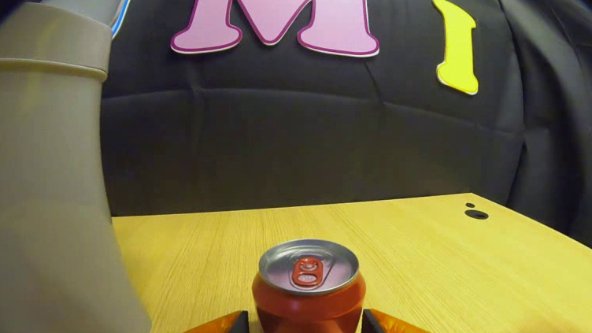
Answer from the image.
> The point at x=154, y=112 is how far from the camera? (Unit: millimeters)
Estimated at 373 mm.
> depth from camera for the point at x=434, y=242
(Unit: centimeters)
The point at x=434, y=242 sits about 33.7 cm away.
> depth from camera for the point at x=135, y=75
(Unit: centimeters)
Close to 34.1 cm.
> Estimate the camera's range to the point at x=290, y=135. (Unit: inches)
That's 17.2 in.
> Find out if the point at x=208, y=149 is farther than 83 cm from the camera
nope
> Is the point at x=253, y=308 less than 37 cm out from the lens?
yep
